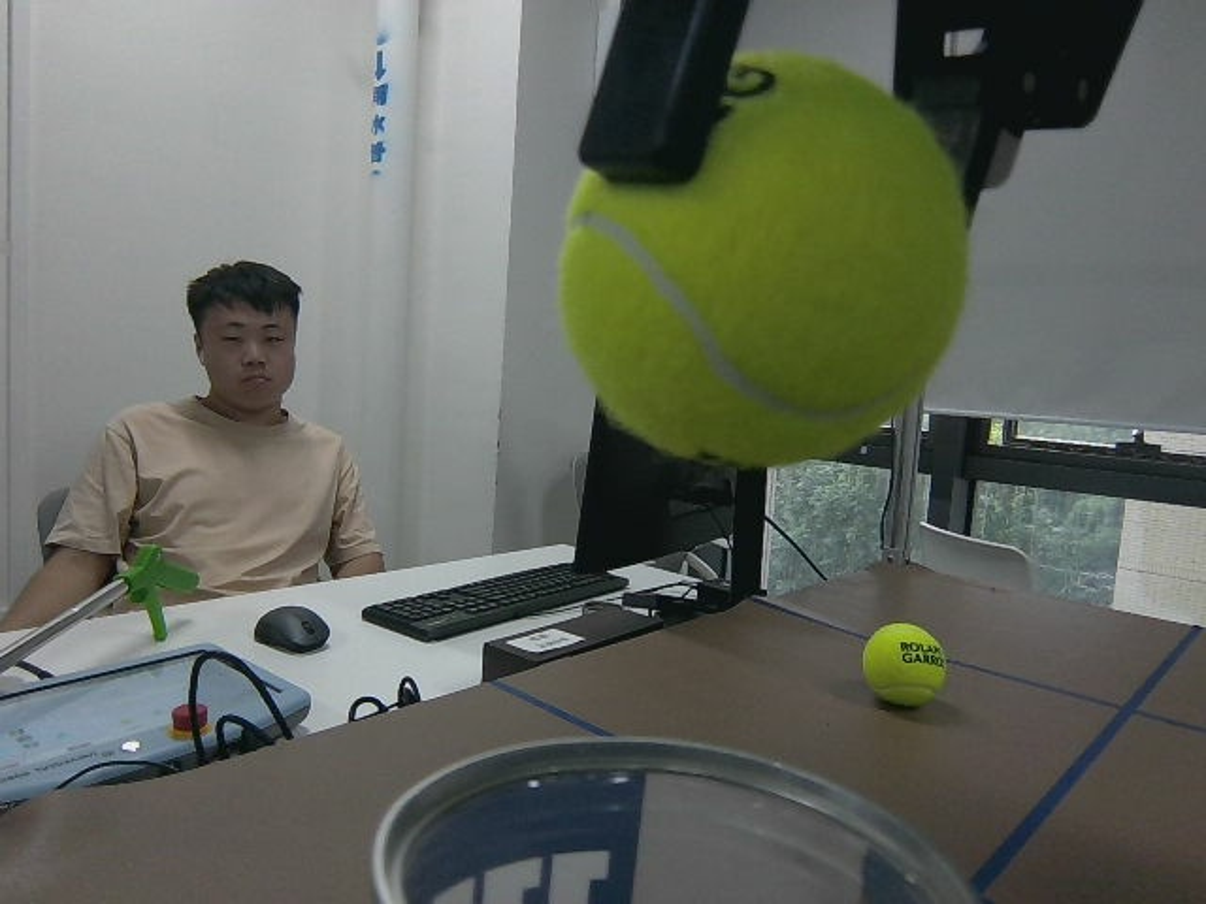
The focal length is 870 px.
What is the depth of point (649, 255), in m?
0.13
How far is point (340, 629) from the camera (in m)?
1.16
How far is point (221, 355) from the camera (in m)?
1.60
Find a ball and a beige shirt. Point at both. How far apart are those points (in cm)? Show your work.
Ball: at (764, 306), depth ≈ 12.6 cm
Beige shirt: at (245, 503), depth ≈ 159.8 cm
Difference in the image plane ≈ 68.5 cm
Depth difference = 159.8 − 12.6 = 147.2 cm
Straight-line distance = √(difference in the image plane² + depth difference²) = √(68.5² + 147.2²) = 162.4 cm
